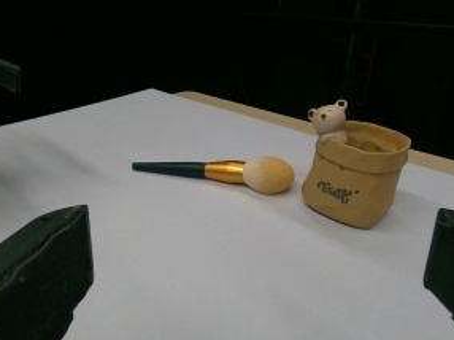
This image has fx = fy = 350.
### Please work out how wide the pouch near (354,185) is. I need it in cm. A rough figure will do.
7 centimetres

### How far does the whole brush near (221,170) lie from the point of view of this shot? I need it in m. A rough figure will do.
0.38 metres

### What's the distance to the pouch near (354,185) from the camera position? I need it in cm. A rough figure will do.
29 centimetres

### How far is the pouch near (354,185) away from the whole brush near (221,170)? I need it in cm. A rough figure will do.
14 centimetres

